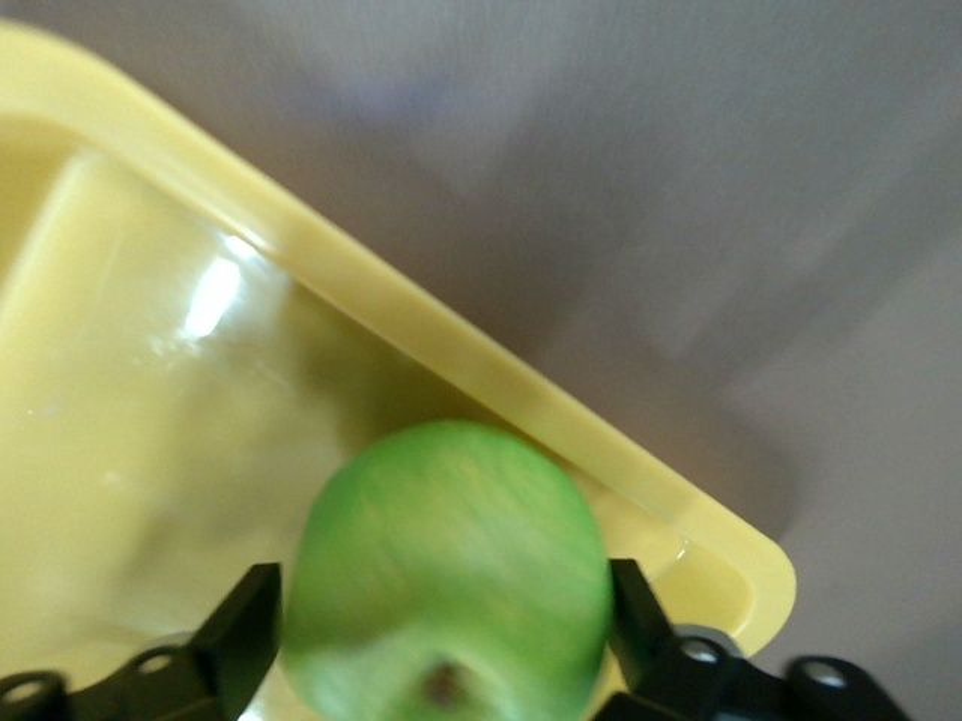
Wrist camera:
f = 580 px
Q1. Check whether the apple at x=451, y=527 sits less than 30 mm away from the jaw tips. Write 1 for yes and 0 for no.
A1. 0

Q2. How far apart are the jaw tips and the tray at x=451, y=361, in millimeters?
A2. 71 mm

